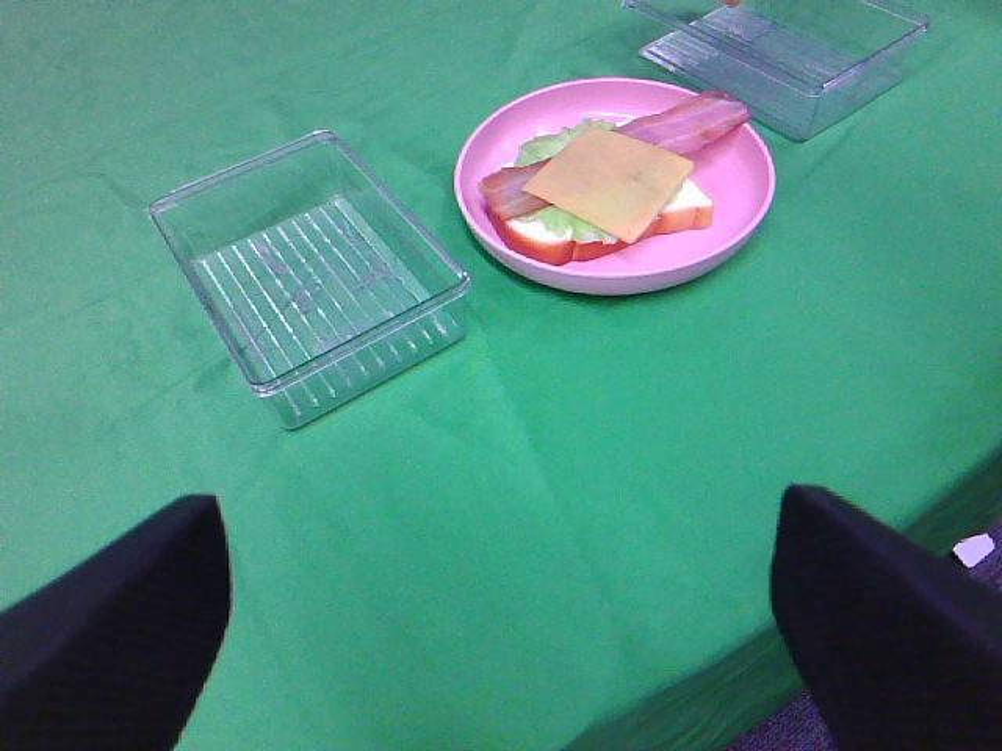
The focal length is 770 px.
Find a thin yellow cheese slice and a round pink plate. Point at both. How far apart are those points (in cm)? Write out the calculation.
Thin yellow cheese slice: pixel (611, 179), depth ≈ 51.2 cm
Round pink plate: pixel (736, 171), depth ≈ 53.3 cm
Gap across the image ≈ 8.9 cm
Depth gap = 53.3 - 51.2 = 2.1 cm
Straight-line distance = √(gap across the image² + depth gap²) = √(8.9² + 2.1²) = 9.1 cm
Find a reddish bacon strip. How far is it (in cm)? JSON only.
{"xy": [708, 116], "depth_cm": 54.0}
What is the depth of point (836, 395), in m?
0.428
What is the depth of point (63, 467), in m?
0.433
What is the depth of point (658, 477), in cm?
40.2
